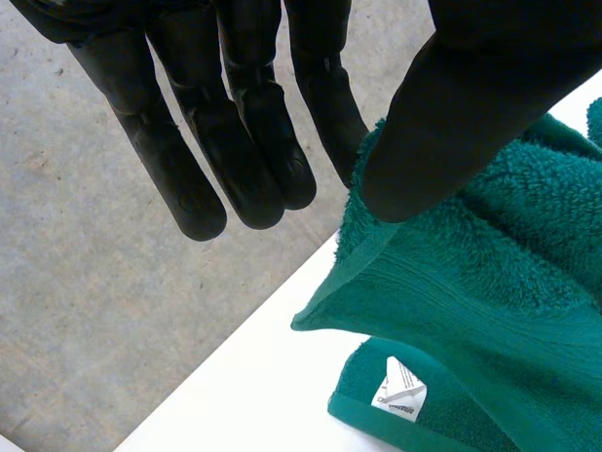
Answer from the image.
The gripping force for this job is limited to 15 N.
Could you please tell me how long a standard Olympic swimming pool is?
50 metres
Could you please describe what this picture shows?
A black robotic hand is reaching over a green towel with a small white tag, which lies on a white surface above a grey floor.
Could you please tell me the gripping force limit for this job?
The gripping force limit is 15 N.
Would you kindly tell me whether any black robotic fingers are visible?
Yes, they are.
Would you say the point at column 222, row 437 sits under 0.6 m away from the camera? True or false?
true
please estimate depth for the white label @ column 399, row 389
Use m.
0.299 m
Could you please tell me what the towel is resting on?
A white surface
